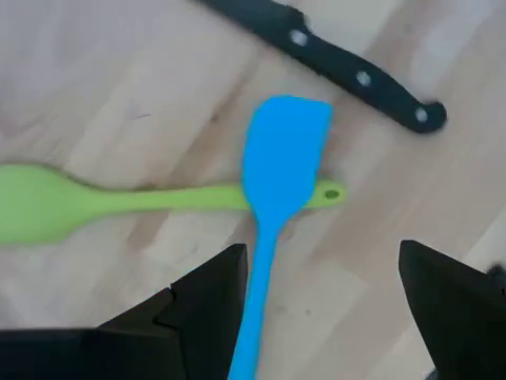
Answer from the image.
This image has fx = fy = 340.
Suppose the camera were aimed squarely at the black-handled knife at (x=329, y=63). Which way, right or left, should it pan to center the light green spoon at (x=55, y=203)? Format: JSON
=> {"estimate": "left"}
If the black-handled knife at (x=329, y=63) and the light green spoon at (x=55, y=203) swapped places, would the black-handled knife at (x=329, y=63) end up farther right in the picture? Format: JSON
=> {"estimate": "no"}
